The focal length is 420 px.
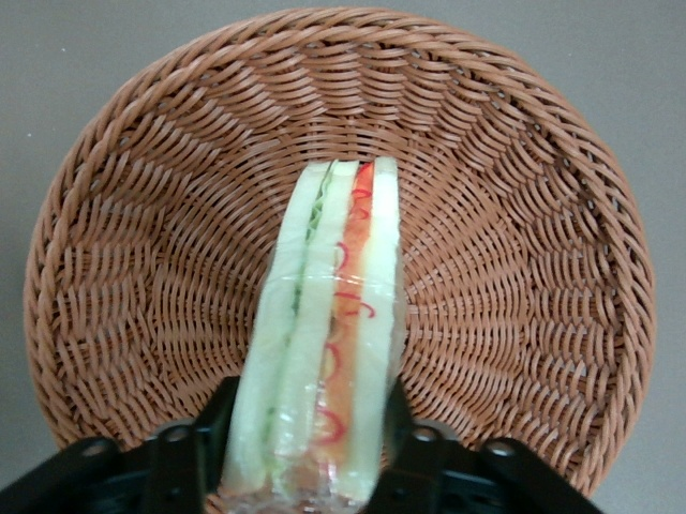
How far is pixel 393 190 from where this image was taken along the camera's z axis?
19.0 cm

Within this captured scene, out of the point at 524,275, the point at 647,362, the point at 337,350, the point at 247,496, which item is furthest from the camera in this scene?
the point at 524,275

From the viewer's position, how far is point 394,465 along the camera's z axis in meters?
0.095

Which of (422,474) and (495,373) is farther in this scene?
(495,373)

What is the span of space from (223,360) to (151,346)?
0.140 feet

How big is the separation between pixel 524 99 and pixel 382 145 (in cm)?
7.3

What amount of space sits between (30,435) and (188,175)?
19.5 centimetres

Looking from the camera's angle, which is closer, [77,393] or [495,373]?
[77,393]

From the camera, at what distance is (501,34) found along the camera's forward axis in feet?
0.742

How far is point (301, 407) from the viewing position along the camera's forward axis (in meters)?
0.129

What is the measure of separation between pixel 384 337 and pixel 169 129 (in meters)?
0.140

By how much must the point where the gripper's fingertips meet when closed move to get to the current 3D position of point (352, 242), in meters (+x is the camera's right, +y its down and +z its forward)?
(0.015, -0.061, 0.006)

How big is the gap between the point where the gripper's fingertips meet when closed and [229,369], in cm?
9.4

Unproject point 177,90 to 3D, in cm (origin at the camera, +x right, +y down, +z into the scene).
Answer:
(-7.5, -7.7, 18.4)

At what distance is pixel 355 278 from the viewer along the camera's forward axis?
0.158m

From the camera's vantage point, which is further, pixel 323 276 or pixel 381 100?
pixel 381 100

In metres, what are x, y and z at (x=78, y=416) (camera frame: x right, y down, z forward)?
(-0.135, 0.078, 0.209)

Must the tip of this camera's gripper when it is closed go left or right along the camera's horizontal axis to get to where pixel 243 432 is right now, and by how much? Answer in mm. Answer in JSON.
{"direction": "left", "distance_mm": 19}

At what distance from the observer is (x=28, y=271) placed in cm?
19.2

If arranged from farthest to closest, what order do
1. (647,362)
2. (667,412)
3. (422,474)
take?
1. (667,412)
2. (647,362)
3. (422,474)

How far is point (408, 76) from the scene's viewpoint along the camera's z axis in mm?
192

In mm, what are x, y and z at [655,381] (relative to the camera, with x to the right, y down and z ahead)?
(192, 74, 256)

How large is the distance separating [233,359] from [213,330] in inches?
0.79

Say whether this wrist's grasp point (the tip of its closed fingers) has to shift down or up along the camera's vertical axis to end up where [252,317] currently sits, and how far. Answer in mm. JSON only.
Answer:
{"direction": "up", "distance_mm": 21}

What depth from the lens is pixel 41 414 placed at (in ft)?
0.842

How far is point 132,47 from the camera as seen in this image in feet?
0.741

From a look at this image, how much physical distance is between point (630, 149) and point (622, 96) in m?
0.030
